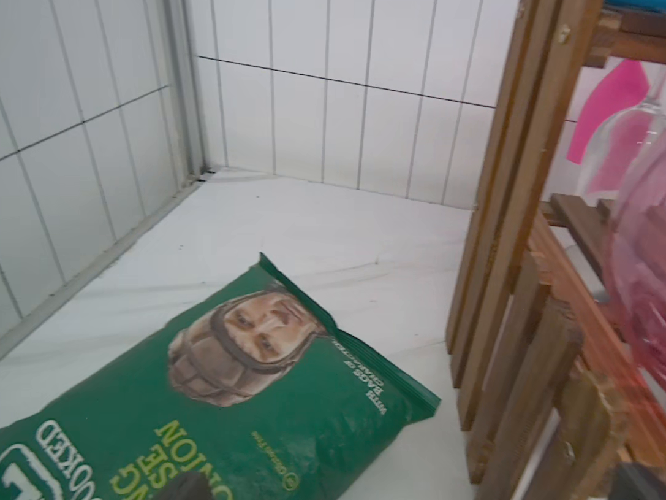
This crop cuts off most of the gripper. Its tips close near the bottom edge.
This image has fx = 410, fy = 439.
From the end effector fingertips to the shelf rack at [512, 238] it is 0.147 m.
